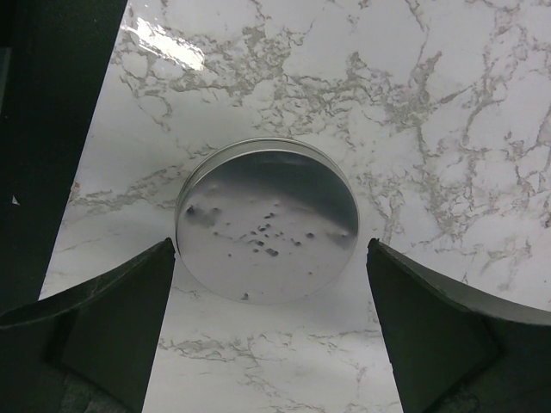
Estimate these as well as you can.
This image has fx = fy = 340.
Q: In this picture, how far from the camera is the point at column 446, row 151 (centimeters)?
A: 15.7 centimeters
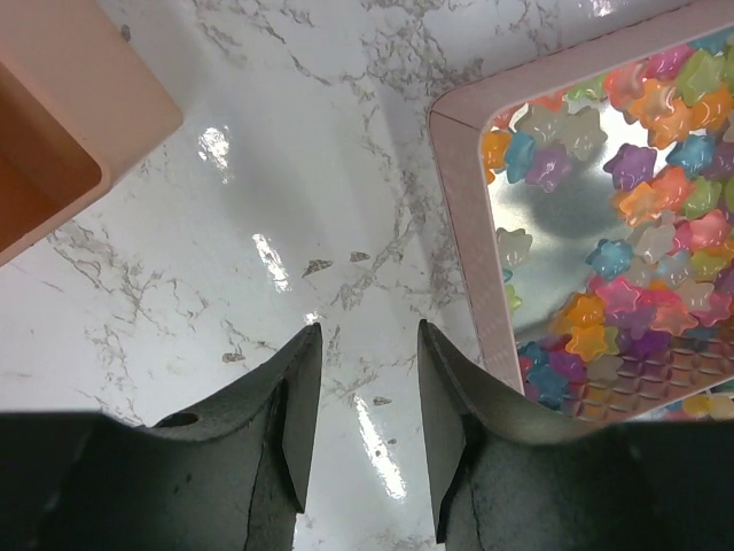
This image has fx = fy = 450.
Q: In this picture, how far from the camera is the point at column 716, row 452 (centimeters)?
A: 3.2 centimeters
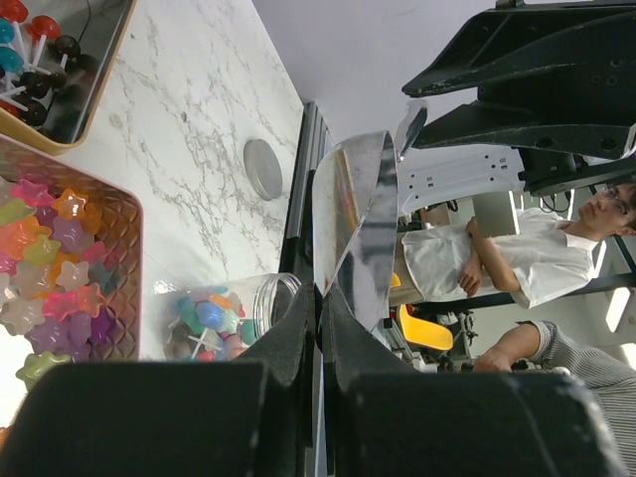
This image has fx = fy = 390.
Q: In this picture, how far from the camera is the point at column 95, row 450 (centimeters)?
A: 3.0 centimeters
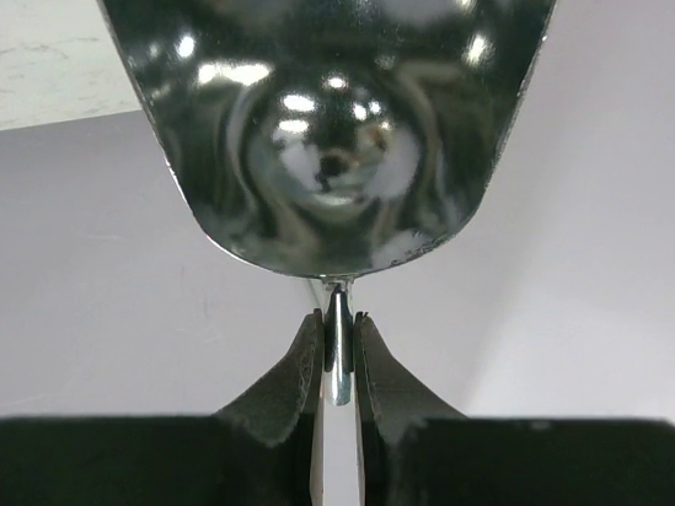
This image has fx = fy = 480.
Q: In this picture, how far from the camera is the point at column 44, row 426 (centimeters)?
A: 3.4 centimeters
